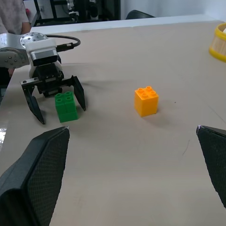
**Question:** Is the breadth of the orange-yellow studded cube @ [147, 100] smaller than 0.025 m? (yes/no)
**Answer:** No

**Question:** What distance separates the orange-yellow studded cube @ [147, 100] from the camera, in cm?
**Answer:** 30.9

